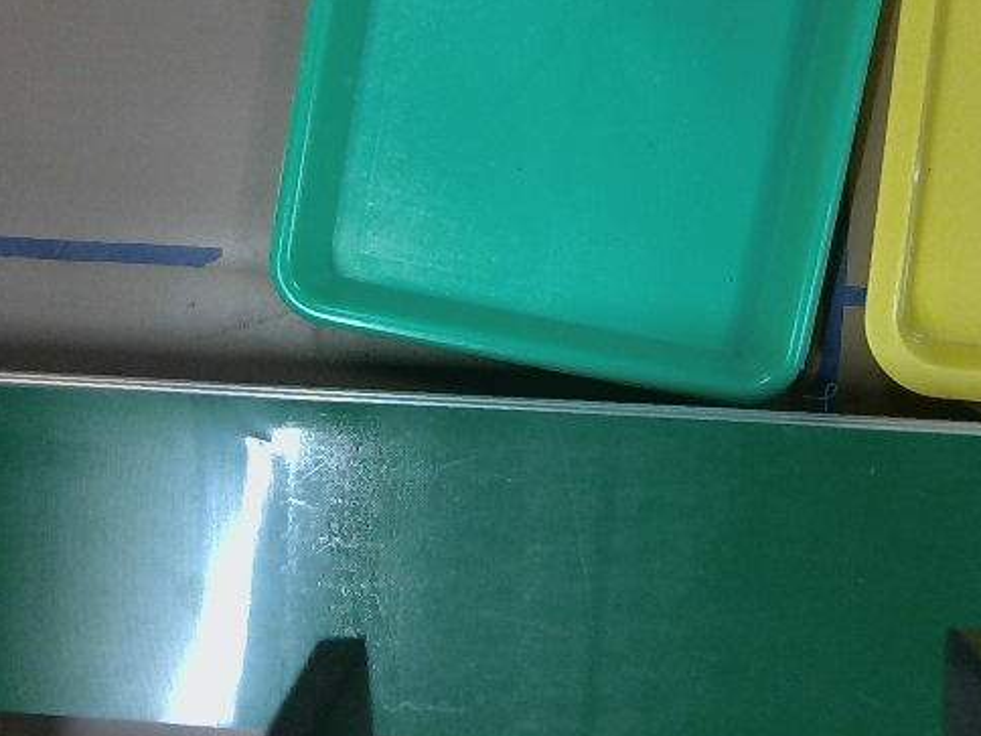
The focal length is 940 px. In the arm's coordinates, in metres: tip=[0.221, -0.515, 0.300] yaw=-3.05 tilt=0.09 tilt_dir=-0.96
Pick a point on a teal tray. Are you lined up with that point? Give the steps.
Teal tray: at (590, 41)
Spot straight below the gripper: (636, 434)
Offset right in the image ≈ -0.016 m
Offset up in the image ≈ 0.178 m
Image right, in the arm's axes = (cos(yaw), sin(yaw)) = (cos(-3.05), sin(-3.05)) = (-0.996, -0.091)
Image up, in the arm's axes = (-sin(yaw), cos(yaw)) = (0.091, -0.996)
Move = offset right × image right + offset up × image up = -0.016 × (-0.996, -0.091) + 0.178 × (0.091, -0.996) = (0.032, -0.176) m
Target = tip + move = (0.221, -0.515) + (0.032, -0.176) = (0.253, -0.691) m
Distance to move = √(0.032² + (-0.176)²) = 0.179 m
Lined up (within 0.02 m)? 0.179 ≥ 0.02, so no
